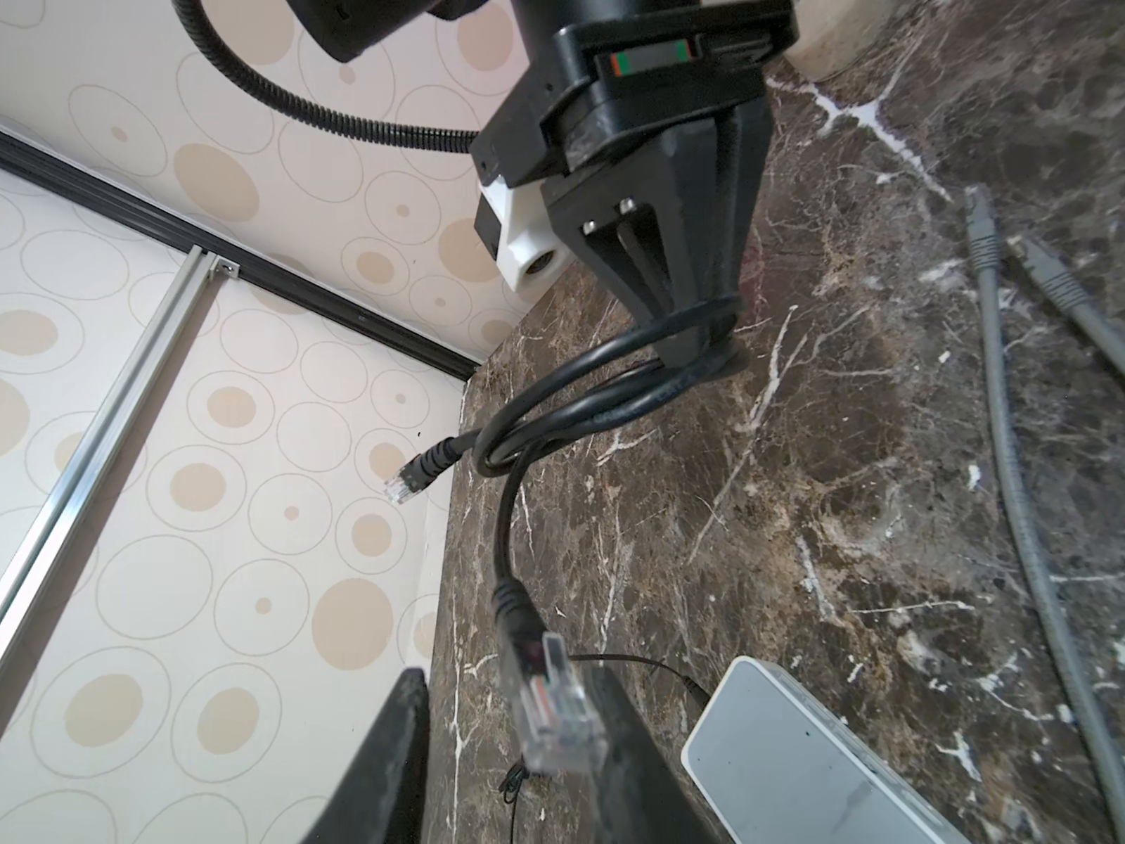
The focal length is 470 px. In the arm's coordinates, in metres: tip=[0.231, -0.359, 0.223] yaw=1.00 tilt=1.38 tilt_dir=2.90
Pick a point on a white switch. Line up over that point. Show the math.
White switch: pixel (808, 760)
Spot straight below the gripper: (976, 771)
Offset right in the picture ≈ -0.050 m
Offset up in the picture ≈ 0.008 m
Picture right, in the arm's axes = (cos(yaw), sin(yaw)) = (cos(1.00), sin(1.00)) = (0.540, 0.841)
Picture up, in the arm's axes = (-sin(yaw), cos(yaw)) = (-0.841, 0.540)
Move = offset right × picture right + offset up × picture up = -0.050 × (0.540, 0.841) + 0.008 × (-0.841, 0.540) = (-0.034, -0.038) m
New position = tip + move = (0.231, -0.359) + (-0.034, -0.038) = (0.197, -0.397) m
Length of the move = √((-0.034)² + (-0.038)²) = 0.051 m
Lined up before the move (within 0.02 m)? 0.051 ≥ 0.02, so no
